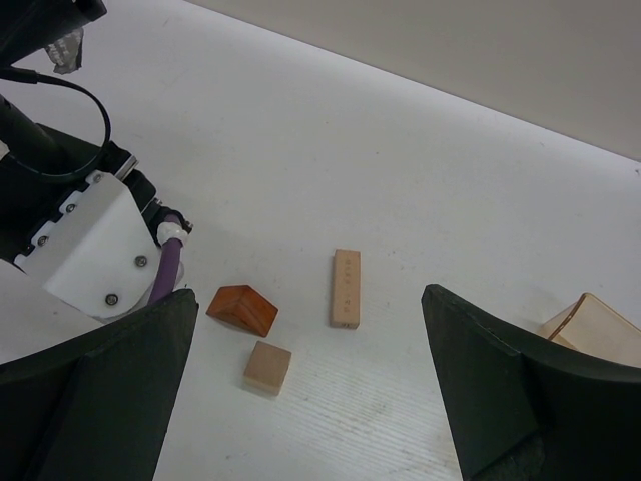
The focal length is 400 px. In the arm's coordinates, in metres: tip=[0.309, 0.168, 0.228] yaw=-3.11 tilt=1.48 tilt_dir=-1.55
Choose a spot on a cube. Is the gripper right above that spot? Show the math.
Cube: at (267, 367)
Going straight down, the gripper lands at: (290, 412)
Offset right in the image ≈ -0.019 m
Offset up in the image ≈ 0.028 m
Image right, in the arm's axes = (cos(yaw), sin(yaw)) = (cos(-3.11), sin(-3.11)) = (-1.000, -0.032)
Image up, in the arm's axes = (-sin(yaw), cos(yaw)) = (0.032, -1.000)
Move = offset right * image right + offset up * image up = -0.019 * (-1.000, -0.032) + 0.028 * (0.032, -1.000) = (0.020, -0.027) m
New position = tip + move = (0.309, 0.168) + (0.020, -0.027) = (0.329, 0.141) m
Length of the move = sqrt(0.020^2 + (-0.027)^2) = 0.034 m
Lined up (within 0.02 m)? 0.034 >= 0.02, so no
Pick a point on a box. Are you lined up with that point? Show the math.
Box: at (591, 326)
Going straight down, the gripper lands at: (290, 412)
Offset right in the image ≈ 0.254 m
Offset up in the image ≈ 0.062 m
Image right, in the arm's axes = (cos(yaw), sin(yaw)) = (cos(-3.11), sin(-3.11)) = (-1.000, -0.032)
Image up, in the arm's axes = (-sin(yaw), cos(yaw)) = (0.032, -1.000)
Move = offset right * image right + offset up * image up = 0.254 * (-1.000, -0.032) + 0.062 * (0.032, -1.000) = (-0.252, -0.070) m
New position = tip + move = (0.309, 0.168) + (-0.252, -0.070) = (0.057, 0.098) m
Length of the move = sqrt((-0.252)^2 + (-0.070)^2) = 0.262 m
Lined up (within 0.02 m)? 0.262 >= 0.02, so no
